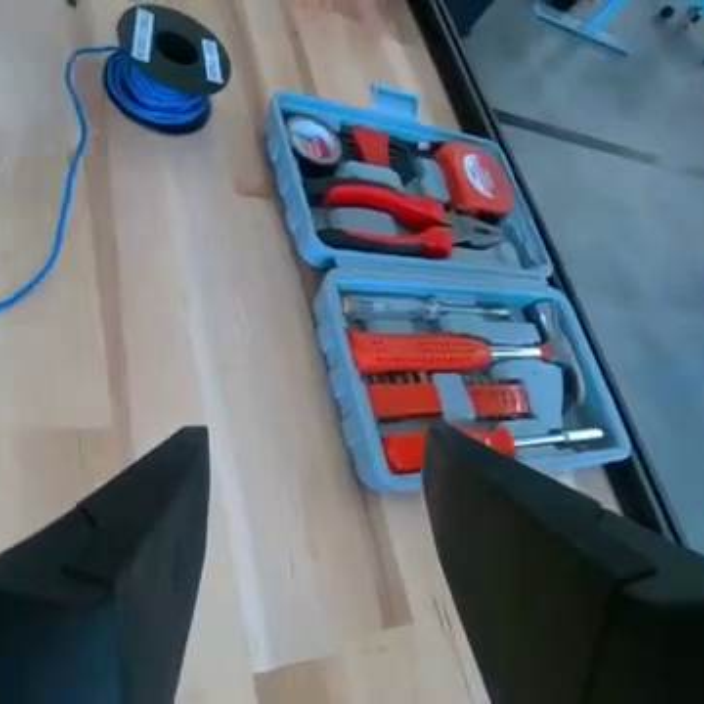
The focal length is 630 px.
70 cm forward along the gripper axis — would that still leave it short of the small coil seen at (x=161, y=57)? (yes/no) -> No
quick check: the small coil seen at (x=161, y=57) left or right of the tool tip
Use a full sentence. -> Relative to the end effector, the small coil seen at (x=161, y=57) falls on the left.
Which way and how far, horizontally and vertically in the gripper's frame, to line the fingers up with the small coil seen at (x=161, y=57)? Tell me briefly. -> Shift 6.7 cm to the left and 8.5 cm up.
